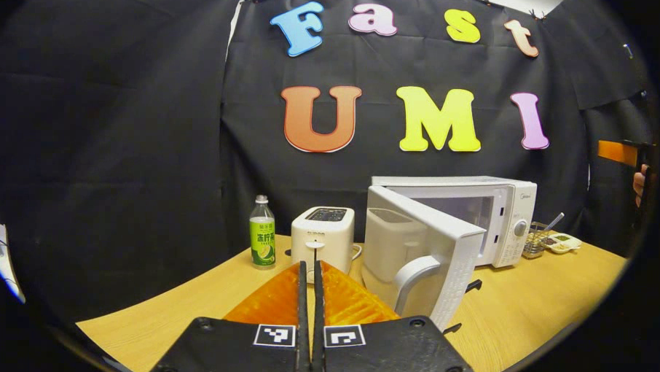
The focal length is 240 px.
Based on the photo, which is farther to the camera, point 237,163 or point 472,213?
point 237,163

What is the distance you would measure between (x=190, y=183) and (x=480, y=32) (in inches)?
59.65

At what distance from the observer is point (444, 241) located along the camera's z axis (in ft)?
0.51

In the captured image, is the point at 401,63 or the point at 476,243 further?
the point at 401,63

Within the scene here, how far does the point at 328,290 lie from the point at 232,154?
864mm

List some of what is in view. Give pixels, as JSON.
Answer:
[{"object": "table", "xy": [532, 313]}]

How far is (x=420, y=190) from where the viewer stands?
0.45 meters

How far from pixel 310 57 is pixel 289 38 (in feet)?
0.57

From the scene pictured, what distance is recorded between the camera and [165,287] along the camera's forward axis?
1.992 ft

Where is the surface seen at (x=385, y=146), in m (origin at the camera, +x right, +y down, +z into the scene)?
(0.204, -0.160, 0.829)

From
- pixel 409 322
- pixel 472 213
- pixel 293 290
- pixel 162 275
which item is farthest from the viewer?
pixel 162 275

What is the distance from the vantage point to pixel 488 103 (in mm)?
765

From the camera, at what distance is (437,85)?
0.80 meters

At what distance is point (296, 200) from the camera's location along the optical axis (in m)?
0.84

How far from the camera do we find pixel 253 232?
481mm

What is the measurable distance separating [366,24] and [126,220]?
129.1 centimetres

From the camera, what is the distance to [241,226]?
87.8cm

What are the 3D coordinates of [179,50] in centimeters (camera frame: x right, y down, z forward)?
(-56.3, -55.8, 59.0)
